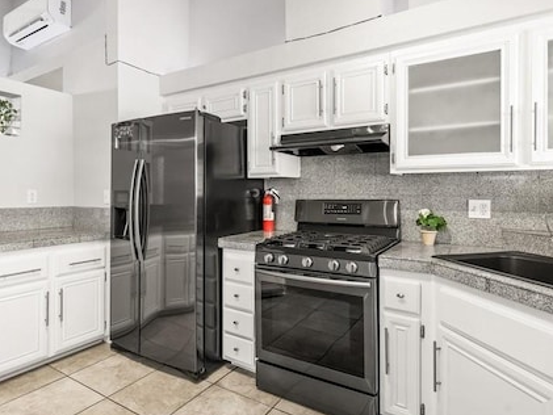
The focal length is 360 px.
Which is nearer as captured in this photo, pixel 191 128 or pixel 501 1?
pixel 501 1

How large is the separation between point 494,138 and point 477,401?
1275 mm

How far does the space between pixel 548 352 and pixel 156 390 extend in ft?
6.94

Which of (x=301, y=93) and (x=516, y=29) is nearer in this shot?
(x=516, y=29)

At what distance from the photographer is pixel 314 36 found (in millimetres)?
2490

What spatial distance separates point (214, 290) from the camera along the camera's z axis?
8.33 ft

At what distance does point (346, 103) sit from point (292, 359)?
1.64 m

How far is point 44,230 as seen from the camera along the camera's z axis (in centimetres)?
305

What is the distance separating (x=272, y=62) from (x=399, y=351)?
81.5 inches

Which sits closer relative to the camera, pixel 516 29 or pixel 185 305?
pixel 516 29

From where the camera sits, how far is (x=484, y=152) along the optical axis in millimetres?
1934

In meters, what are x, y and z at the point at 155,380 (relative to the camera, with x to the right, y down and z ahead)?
(-0.82, 1.16, 2.47)

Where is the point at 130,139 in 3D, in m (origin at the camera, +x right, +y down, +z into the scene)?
(-1.10, -0.51, 2.65)

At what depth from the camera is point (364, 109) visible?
225 centimetres

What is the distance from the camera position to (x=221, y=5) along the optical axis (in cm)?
336

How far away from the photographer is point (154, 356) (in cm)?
262

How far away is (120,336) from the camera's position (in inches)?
110

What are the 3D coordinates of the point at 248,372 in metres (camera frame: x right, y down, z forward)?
(-0.20, 1.15, 2.57)

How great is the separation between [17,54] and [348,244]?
15.7 ft

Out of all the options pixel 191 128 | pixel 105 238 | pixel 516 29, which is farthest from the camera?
pixel 105 238

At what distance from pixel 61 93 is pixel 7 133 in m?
0.57

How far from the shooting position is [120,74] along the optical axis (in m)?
2.88

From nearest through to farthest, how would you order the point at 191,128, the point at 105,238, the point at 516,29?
the point at 516,29
the point at 191,128
the point at 105,238
